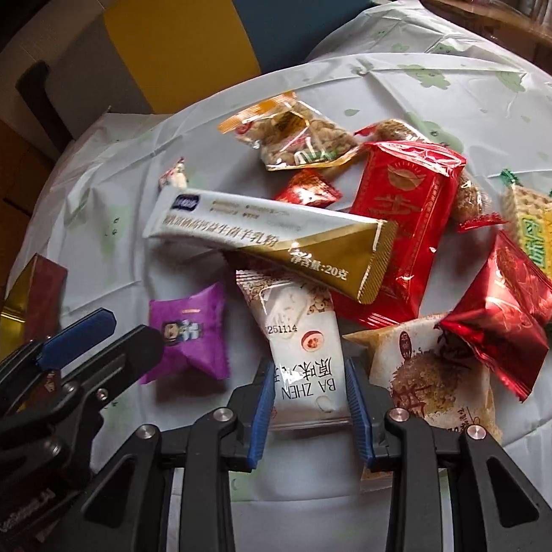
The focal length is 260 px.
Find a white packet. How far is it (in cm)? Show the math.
Pixel: (294, 313)
Edge pixels: (281, 277), (316, 426)
Size in pixels = √((316 - 281)² + (426 - 277)²) = 153 px
Physical size ≈ 7.6 cm
Depth = focal length · physical size / size in pixels = 260 · 7.6 / 153 = 12.9 cm
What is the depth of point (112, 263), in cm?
19.5
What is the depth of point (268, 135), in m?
0.172
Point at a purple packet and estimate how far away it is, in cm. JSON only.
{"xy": [190, 325], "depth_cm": 13.1}
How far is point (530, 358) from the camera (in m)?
0.076
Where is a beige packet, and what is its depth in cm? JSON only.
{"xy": [433, 376], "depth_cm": 9.6}
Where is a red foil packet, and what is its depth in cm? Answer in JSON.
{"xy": [501, 315], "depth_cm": 8.4}
